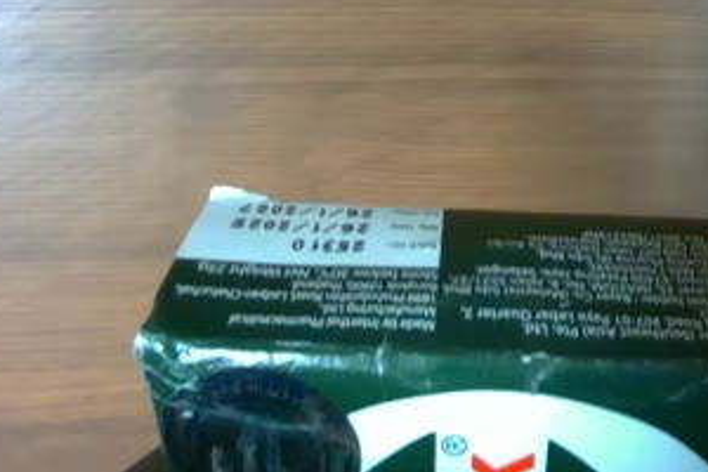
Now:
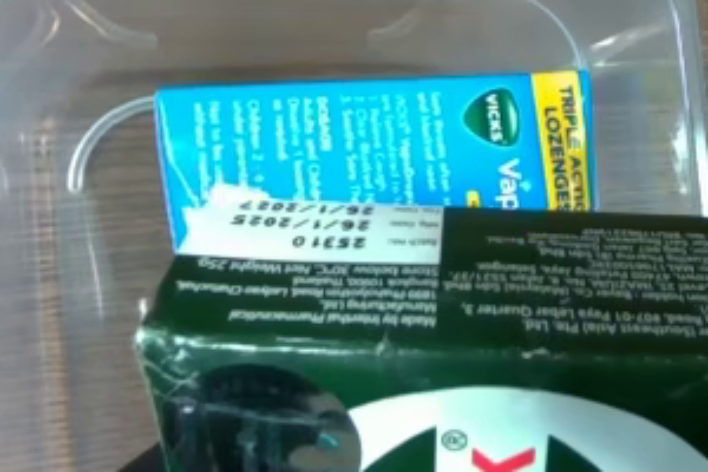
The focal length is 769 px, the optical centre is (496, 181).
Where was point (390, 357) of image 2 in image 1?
moved
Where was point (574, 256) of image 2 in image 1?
on the gripper
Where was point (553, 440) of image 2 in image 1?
moved
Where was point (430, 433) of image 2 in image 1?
moved
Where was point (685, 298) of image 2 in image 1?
on the gripper
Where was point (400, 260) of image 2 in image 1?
moved
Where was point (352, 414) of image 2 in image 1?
moved
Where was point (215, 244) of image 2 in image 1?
on the gripper
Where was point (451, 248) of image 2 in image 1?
on the gripper
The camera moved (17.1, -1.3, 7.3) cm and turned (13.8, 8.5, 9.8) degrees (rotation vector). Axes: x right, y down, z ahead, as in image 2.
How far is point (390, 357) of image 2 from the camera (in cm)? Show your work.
In image 1: it moved, so can't triangulate
Depth ≈ 6.5 cm
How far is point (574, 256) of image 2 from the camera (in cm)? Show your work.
In image 1: it moves with the camera, so can't triangulate
Depth ≈ 7.7 cm
